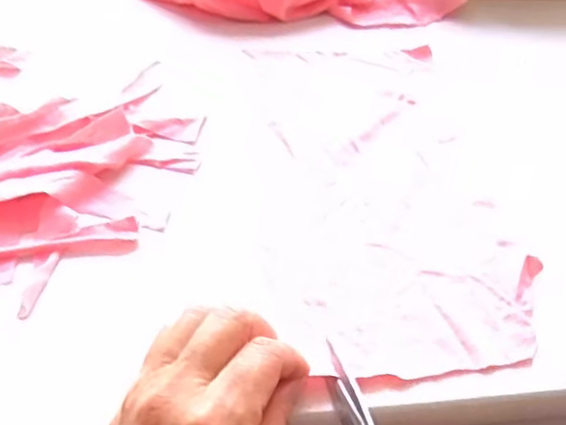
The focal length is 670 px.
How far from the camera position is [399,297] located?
36.7cm

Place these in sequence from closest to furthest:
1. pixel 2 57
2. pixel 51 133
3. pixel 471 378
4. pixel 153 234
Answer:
1. pixel 471 378
2. pixel 153 234
3. pixel 51 133
4. pixel 2 57

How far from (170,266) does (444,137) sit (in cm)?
21.8

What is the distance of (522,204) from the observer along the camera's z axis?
0.428m

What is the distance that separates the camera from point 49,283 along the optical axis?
36.5 centimetres

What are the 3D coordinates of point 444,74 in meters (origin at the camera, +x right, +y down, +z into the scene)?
(0.129, -0.109, 0.527)

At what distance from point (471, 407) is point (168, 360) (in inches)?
6.06

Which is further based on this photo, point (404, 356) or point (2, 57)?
point (2, 57)

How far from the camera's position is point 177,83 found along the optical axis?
50.3cm

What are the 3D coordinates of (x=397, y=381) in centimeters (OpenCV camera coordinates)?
(5.7, 8.4, 33.1)

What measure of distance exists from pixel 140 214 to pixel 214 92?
0.134 m

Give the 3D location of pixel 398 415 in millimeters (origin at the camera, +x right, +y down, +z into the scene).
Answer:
(56, 99, 322)

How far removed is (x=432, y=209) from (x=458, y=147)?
68 millimetres

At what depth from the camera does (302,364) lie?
307mm

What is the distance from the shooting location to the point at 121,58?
520mm

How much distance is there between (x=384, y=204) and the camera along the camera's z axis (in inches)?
16.50

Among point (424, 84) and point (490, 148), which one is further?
point (424, 84)

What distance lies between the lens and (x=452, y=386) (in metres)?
0.333

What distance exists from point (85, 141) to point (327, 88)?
0.601ft

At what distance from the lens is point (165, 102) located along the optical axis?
483 mm

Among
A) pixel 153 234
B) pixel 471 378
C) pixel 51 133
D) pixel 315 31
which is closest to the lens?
pixel 471 378

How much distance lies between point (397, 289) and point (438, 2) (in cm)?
33.8

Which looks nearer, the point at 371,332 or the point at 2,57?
the point at 371,332
